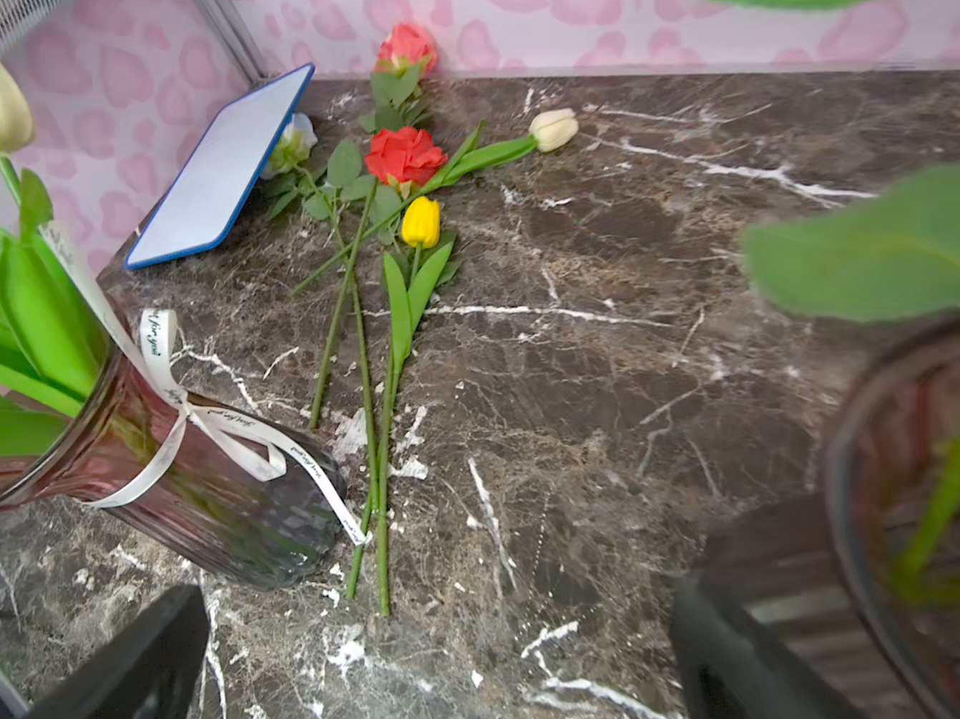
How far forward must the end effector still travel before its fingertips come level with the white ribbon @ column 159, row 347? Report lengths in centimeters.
11.5 cm.
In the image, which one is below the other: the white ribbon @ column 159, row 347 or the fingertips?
The fingertips.
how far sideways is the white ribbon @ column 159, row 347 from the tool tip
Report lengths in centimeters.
Left by 11.4 cm.
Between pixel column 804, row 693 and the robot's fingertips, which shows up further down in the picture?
Pixel column 804, row 693.
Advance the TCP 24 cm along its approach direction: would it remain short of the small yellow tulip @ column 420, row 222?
Yes.
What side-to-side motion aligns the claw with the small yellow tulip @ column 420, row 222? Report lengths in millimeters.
Left by 12 mm.
